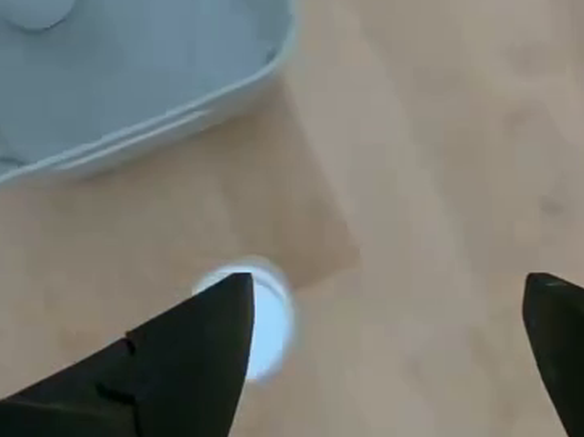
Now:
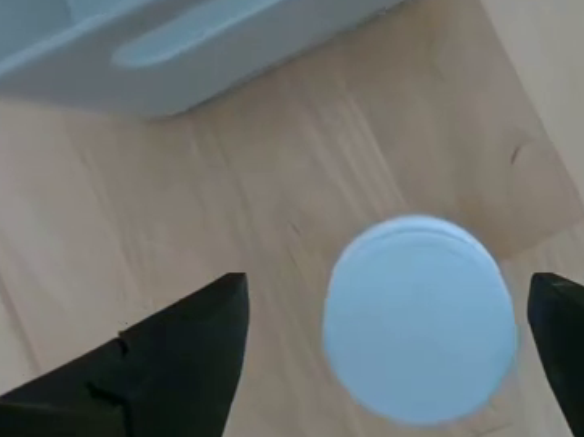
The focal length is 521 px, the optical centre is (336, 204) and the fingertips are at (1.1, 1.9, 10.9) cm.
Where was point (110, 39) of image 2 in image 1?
[56, 165]
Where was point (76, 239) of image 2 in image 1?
out of view
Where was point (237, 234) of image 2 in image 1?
[121, 270]
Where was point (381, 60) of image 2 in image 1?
[226, 151]
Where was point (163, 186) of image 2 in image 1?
[62, 235]
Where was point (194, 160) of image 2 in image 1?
[86, 217]
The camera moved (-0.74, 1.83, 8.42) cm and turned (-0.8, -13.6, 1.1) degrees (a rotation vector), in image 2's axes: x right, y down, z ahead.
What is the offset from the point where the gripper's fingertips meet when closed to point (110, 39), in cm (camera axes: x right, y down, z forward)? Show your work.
Match in image 1: (56, 165)
Lens distortion: small
Without the rotation = (56, 165) rotated by (0.8, 13.6, -1.1) degrees = (199, 165)
Parallax in y = 165 - 39 = 126 px
Pixels from centre = 165 - 204 = -39 px
Depth = (focal length * move down - pixels from centre * move ahead) / parallax = (521 * 1.83 - (-39) * 8.42) / 126 = (953.43 - (-328.38)) / 126 = 1281.81 / 126 = 10.2 cm
Right of the camera = (x - centre x) * depth / focal length = (110 - 336) * 10.2 / 521 = -4.4 cm
Down from the camera = (y - centre y) * depth / focal length = (39 - 204) * 10.2 / 521 = -3.2 cm
From the fingertips = (right, down, depth) - fingertips = (-4.4, -3.2, 10.2) - (1.1, 1.9, 10.9) = (-5.5, -5.1, -0.7) cm
Between the fingers? no
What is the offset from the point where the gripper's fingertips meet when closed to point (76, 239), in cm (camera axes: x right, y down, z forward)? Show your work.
Match in image 1: out of view, so can't triangulate
Estimated depth ≈ 17.9 cm
Right of the camera = (x - centre x) * depth / focal length = (76 - 336) * 17.9 / 521 = -8.9 cm
Down from the camera = (y - centre y) * depth / focal length = (239 - 204) * 17.9 / 521 = 1.2 cm
From the fingertips = (right, down, depth) - fingertips = (-8.9, 1.2, 17.9) - (1.1, 1.9, 10.9) = (-10.0, -0.7, 7.0) cm
Between the fingers? no
